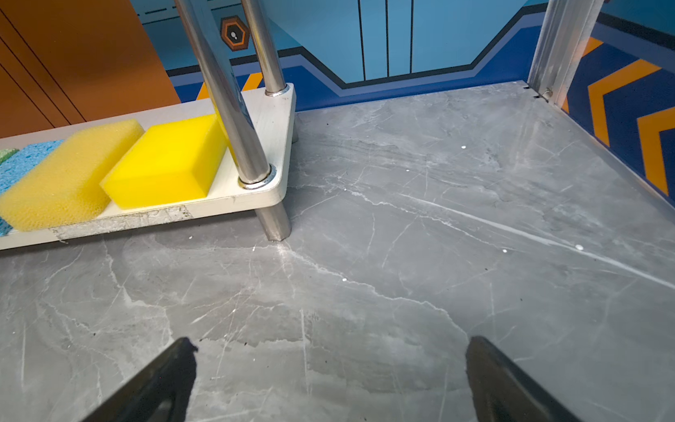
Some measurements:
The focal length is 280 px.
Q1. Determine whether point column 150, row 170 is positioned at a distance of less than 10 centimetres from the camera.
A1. no

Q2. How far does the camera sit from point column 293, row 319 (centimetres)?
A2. 20.6 centimetres

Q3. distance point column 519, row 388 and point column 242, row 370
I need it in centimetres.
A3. 16.8 centimetres

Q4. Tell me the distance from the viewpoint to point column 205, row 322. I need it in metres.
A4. 0.214 metres

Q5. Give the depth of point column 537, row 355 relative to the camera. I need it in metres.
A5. 0.171 metres

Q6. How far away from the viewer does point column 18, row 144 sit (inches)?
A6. 13.4 inches

